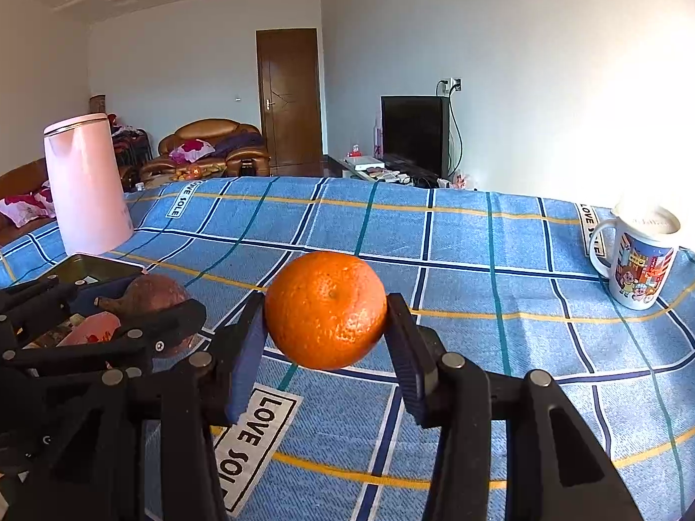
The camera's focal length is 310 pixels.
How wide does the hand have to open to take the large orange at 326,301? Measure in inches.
1.7
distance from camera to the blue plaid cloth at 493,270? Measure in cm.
29.7
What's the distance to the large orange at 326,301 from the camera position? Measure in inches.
4.0
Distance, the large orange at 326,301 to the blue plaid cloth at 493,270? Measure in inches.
10.6
